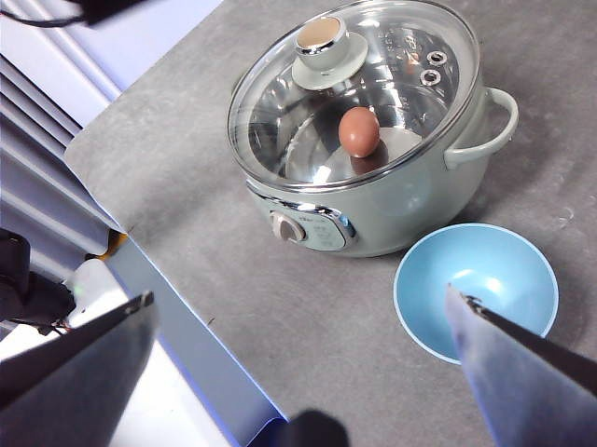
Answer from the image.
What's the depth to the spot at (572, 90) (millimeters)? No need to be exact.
Around 463 mm.

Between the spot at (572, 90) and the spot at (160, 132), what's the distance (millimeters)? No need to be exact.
Around 593 mm.

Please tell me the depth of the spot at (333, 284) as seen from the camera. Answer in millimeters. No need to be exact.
Around 444 mm.

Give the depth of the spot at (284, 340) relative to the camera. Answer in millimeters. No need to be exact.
Around 432 mm.

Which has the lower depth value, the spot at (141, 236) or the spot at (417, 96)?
The spot at (417, 96).

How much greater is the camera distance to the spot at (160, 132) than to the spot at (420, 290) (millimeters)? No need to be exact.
Around 335 mm.

